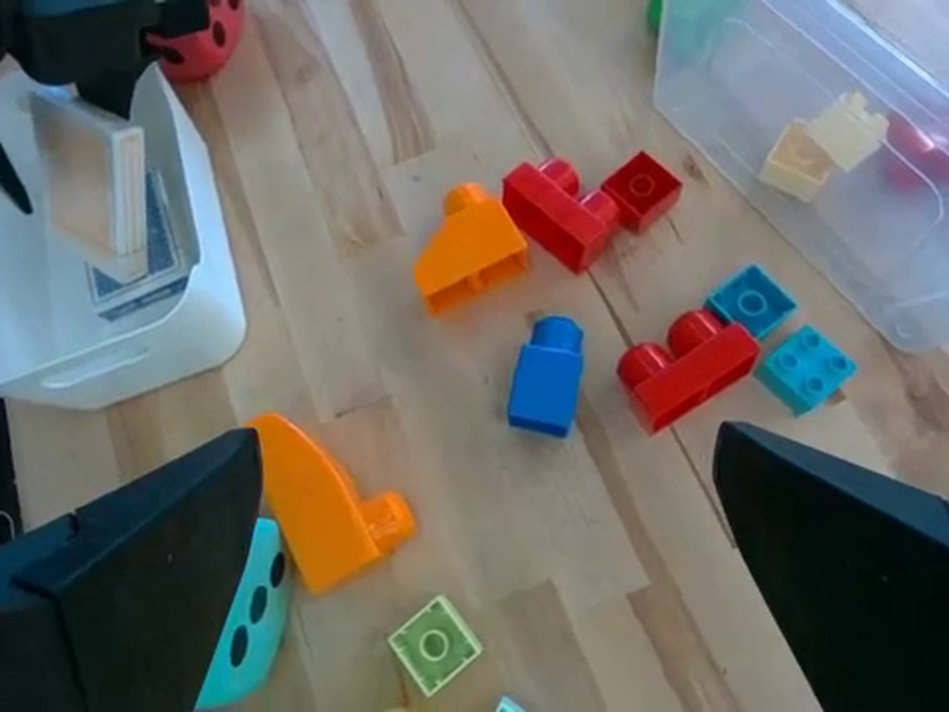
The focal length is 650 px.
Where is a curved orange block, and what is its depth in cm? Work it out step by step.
Location: (343, 531)
Endpoints: (298, 428), (367, 566)
Size in the image = sqrt((367 - 298)^2 + (566 - 428)^2) = 154 px
True size ≈ 7.8 cm
Distance = focal length * true size / size in the image = 650 * 7.8 / 154 = 32.9 cm
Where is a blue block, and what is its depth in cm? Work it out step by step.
Location: (805, 368)
Endpoints: (780, 346), (829, 395)
Size in the image = sqrt((829 - 780)^2 + (395 - 346)^2) = 69 px
True size ≈ 3.4 cm
Distance = focal length * true size / size in the image = 650 * 3.4 / 69 = 32.0 cm
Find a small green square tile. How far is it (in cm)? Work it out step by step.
Location: (435, 643)
Endpoints: (411, 617), (458, 673)
Size in the image = sqrt((458 - 411)^2 + (673 - 617)^2) = 73 px
True size ≈ 3.3 cm
Distance = focal length * true size / size in the image = 650 * 3.3 / 73 = 29.4 cm
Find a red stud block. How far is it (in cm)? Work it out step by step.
Location: (677, 382)
Endpoints: (631, 399), (743, 327)
Size in the image = sqrt((743 - 631)^2 + (399 - 327)^2) = 133 px
True size ≈ 6.7 cm
Distance = focal length * true size / size in the image = 650 * 6.7 / 133 = 32.7 cm
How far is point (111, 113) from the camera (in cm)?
34.3
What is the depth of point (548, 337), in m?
0.335
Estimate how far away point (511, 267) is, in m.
0.368
